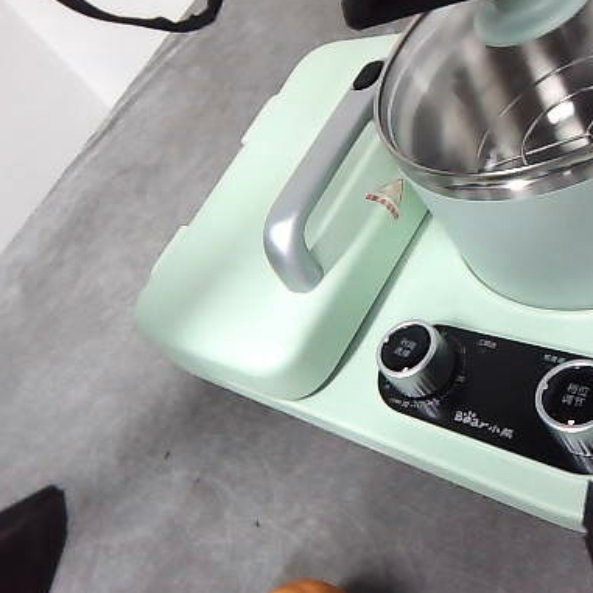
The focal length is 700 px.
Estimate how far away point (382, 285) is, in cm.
38.2
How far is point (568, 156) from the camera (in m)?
0.24
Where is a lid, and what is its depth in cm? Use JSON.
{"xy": [486, 119], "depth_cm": 33.6}
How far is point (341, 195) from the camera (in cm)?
37.8
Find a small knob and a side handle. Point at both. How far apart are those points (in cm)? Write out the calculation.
Small knob: at (416, 360), depth ≈ 32.3 cm
Side handle: at (285, 243), depth ≈ 35.5 cm
Difference across the image ≈ 8.5 cm
Depth difference = 35.5 − 32.3 = 3.2 cm
Straight-line distance = √(difference across the image² + depth difference²) = √(8.5² + 3.2²) = 9.1 cm
